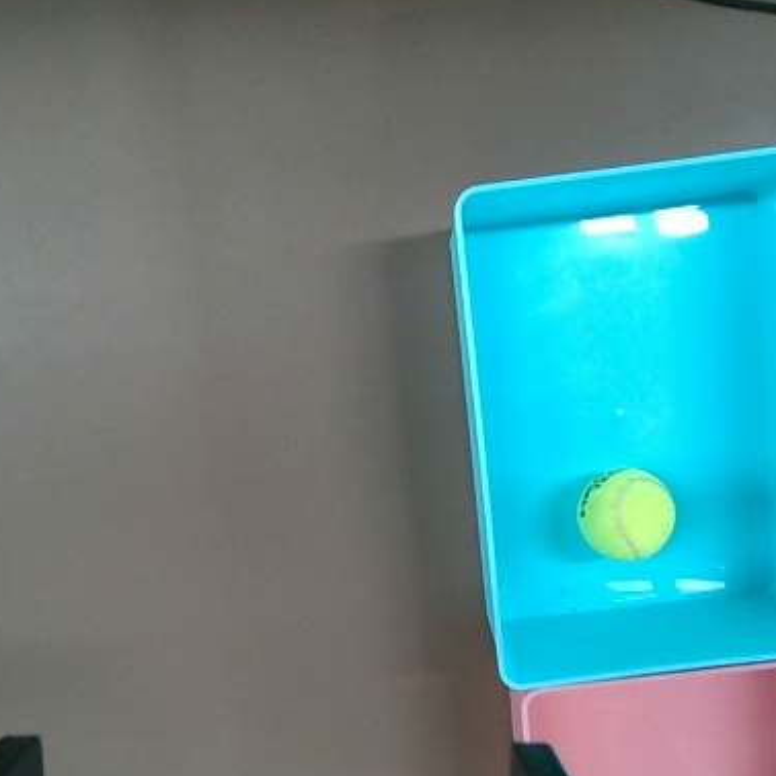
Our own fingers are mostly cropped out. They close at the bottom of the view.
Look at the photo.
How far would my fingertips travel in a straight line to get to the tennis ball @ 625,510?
Close to 43.5 centimetres.
